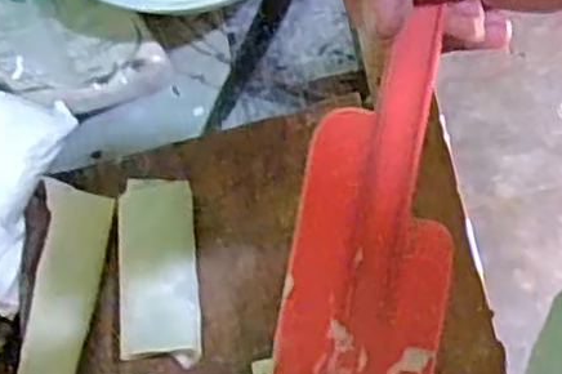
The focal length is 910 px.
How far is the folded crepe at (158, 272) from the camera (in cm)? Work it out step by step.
Opposite edges: (157, 179), (161, 354)
True span ~ 8.8 cm
Apparent span = sqrt((161 - 157)**2 + (354 - 179)**2) = 175 px
Depth = focal length * true span / apparent span = 910 * 8.8 / 175 = 45.8 cm
